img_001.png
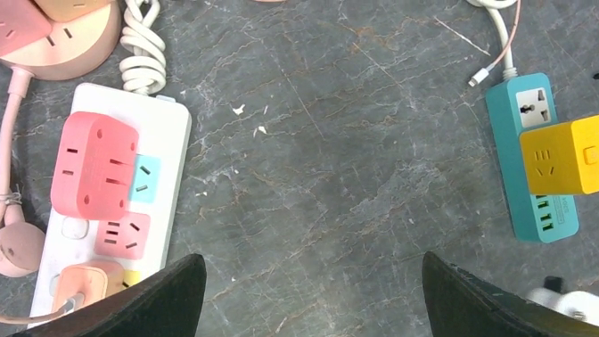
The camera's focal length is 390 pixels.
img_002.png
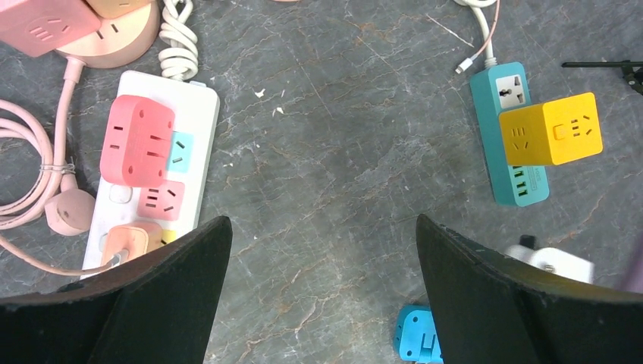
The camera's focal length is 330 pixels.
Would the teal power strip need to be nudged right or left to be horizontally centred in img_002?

left

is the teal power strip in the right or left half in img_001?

right

